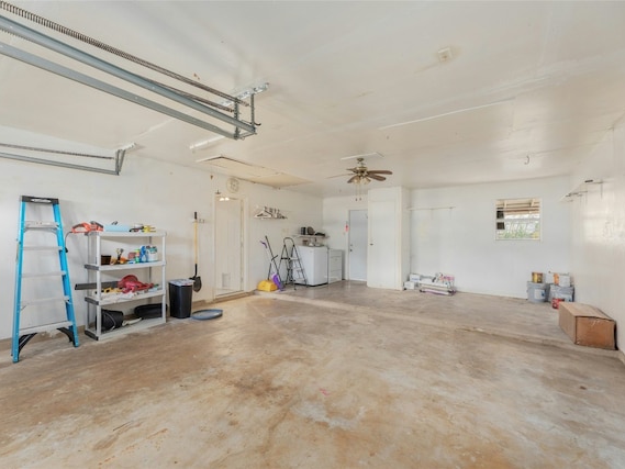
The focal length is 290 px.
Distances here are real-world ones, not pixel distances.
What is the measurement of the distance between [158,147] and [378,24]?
3325mm

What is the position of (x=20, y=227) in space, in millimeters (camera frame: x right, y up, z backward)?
(-3213, 72, -2975)

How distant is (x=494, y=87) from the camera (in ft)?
8.05

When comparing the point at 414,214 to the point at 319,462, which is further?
the point at 414,214

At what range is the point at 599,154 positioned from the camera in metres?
3.95

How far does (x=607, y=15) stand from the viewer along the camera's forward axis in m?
1.71

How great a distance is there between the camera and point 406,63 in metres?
2.09

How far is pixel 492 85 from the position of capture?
2.42m

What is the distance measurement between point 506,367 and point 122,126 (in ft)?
15.7

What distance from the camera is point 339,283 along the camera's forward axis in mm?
7601

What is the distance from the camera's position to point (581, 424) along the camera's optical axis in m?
2.08

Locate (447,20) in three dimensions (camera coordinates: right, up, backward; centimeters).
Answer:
(78, 124, -170)

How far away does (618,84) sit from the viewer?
96.0 inches

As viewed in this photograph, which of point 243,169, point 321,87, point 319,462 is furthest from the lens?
point 243,169

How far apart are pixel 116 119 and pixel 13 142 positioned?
141 centimetres

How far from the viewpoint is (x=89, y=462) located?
1553 millimetres

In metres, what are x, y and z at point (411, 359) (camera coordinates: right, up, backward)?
(1.03, -1.31, -3.06)

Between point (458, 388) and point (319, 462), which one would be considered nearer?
point (319, 462)

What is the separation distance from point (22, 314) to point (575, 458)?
5.12 meters

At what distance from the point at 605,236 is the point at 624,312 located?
98 cm

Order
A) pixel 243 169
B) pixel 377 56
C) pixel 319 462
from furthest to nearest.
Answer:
pixel 243 169
pixel 377 56
pixel 319 462

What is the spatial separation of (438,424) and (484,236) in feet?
17.9

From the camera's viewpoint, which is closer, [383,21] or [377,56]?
[383,21]
